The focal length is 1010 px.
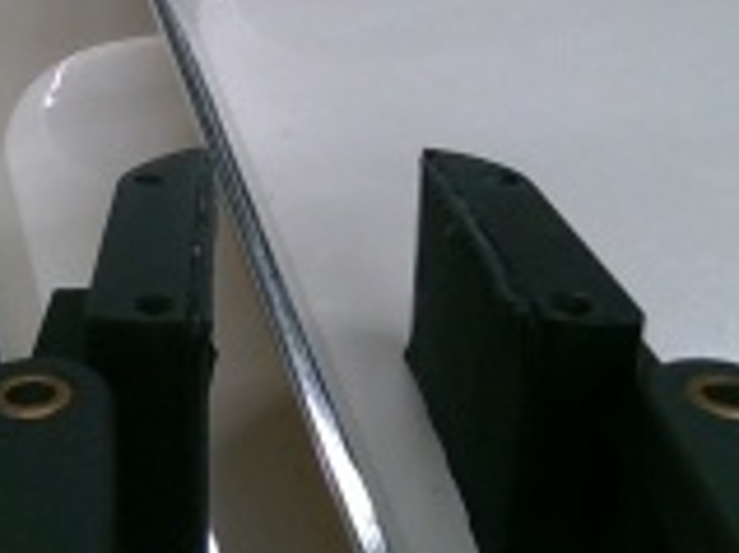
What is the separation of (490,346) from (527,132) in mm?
90

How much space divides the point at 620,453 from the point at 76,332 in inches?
1.64

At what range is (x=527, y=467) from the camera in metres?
0.080

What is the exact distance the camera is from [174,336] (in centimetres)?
7.2

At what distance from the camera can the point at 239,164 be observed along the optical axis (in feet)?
0.344

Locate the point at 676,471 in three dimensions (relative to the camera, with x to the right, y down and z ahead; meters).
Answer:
(0.019, 0.012, 0.067)

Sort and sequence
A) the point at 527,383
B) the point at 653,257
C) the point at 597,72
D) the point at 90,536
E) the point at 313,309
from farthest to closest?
the point at 597,72 → the point at 653,257 → the point at 313,309 → the point at 527,383 → the point at 90,536

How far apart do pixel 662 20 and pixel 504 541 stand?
0.130 m

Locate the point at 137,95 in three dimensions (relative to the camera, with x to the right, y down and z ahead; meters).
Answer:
(-0.037, -0.029, 0.156)

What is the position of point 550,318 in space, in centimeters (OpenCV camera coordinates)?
(1.3, 0.3, 7.5)

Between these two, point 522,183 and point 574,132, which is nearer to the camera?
point 522,183

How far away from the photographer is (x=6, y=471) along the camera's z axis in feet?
0.195

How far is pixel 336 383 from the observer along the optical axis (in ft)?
0.397

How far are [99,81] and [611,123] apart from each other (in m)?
0.084

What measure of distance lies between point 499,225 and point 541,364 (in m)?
0.016

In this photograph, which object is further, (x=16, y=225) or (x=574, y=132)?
(x=574, y=132)

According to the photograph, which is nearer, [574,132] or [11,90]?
[11,90]

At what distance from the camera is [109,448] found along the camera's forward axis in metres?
0.062

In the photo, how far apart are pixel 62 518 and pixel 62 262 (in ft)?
0.251

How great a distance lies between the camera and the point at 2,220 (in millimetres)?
129

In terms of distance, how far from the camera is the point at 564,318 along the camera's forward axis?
0.248 feet

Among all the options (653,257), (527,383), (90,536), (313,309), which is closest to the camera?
(90,536)

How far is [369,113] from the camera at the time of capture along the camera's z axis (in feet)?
0.533
